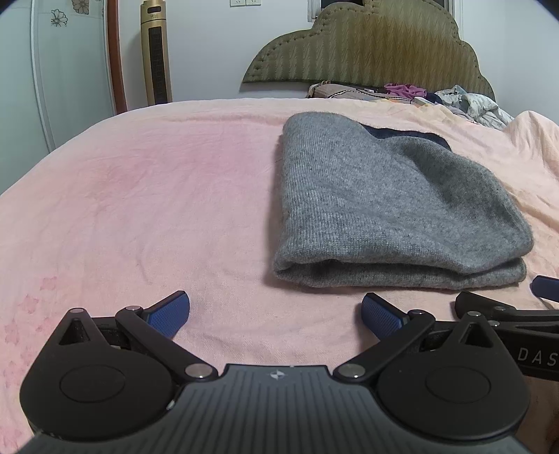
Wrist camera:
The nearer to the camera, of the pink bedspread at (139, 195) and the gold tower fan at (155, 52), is the pink bedspread.
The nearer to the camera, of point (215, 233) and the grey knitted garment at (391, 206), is the grey knitted garment at (391, 206).
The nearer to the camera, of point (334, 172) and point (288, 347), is point (288, 347).
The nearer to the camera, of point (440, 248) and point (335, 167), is point (440, 248).
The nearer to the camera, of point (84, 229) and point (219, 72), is point (84, 229).
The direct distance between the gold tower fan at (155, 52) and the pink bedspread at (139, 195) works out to 122.7 cm.
